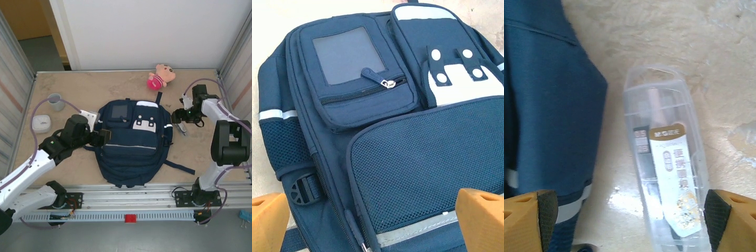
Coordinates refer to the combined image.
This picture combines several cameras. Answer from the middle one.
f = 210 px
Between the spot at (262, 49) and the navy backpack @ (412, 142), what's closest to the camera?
navy backpack @ (412, 142)

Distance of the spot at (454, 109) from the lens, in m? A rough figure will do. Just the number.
0.22

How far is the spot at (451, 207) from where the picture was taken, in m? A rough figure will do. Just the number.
0.17

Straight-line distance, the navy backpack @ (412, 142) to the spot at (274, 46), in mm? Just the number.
283

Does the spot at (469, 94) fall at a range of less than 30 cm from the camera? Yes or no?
Yes.

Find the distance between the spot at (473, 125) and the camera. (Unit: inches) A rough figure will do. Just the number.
8

